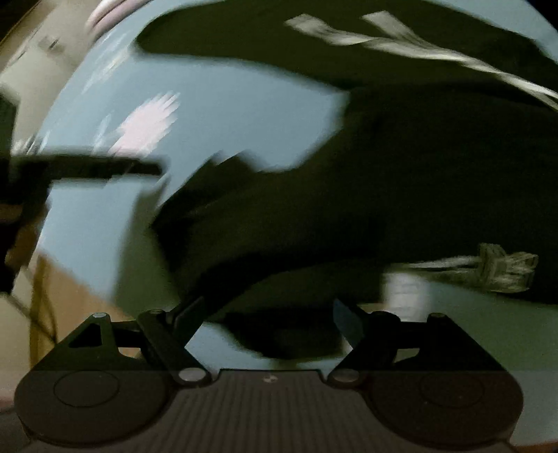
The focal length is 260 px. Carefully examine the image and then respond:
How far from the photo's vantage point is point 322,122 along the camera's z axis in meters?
0.236

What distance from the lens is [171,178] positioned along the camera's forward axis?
288 mm

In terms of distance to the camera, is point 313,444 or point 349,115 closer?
point 313,444

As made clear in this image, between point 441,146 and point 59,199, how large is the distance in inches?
25.50

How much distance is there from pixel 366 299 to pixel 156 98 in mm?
436

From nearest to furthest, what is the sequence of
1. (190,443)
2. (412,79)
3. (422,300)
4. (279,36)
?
1. (190,443)
2. (422,300)
3. (412,79)
4. (279,36)

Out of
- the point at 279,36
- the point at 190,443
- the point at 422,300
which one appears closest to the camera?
the point at 190,443

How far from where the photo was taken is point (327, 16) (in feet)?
0.903

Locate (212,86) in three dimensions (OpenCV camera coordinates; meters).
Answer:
(-0.083, -0.212, 0.320)

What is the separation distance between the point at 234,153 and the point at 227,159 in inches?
0.39

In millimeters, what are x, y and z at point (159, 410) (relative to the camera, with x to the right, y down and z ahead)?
(-24, 38, 42)

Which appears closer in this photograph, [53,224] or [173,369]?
[173,369]

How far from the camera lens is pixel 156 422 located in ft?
0.125

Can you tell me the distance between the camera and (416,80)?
0.663 feet

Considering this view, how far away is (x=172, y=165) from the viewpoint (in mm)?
296

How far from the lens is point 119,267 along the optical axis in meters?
0.284

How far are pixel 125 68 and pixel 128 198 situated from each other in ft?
1.484

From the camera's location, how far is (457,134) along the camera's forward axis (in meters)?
0.174

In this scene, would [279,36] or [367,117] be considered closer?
[367,117]

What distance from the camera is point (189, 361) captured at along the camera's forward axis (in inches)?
2.55

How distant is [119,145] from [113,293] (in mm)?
251

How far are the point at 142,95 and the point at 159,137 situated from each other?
169 millimetres

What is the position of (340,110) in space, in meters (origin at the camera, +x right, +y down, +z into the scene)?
(0.070, -0.123, 0.229)
